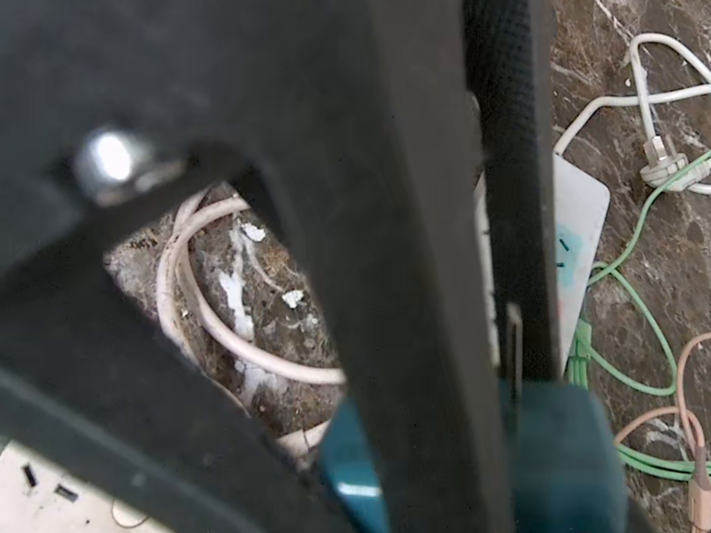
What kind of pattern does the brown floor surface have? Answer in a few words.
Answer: marble-like veins and blotches
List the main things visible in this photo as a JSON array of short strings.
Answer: ["black gripper parts", "shiny metal screw", "teal object", "white power strip", "white cable and plug", "green cable", "pink cables", "brown floor"]
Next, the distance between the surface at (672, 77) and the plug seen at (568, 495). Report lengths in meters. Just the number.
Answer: 0.47
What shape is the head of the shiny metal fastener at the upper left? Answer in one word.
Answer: Round
